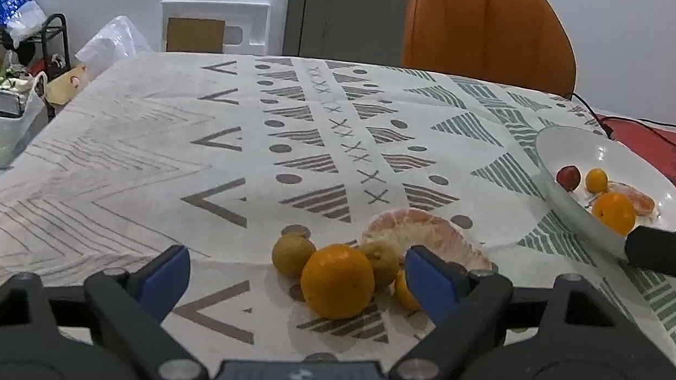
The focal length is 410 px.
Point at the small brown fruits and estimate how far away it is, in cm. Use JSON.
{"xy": [292, 255], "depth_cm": 21.6}
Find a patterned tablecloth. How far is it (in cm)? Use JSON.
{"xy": [97, 183], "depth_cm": 26.7}
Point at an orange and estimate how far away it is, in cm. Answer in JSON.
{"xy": [338, 280], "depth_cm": 19.0}
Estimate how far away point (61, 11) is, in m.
1.510
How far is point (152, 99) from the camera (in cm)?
39.2
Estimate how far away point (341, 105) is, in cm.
41.8
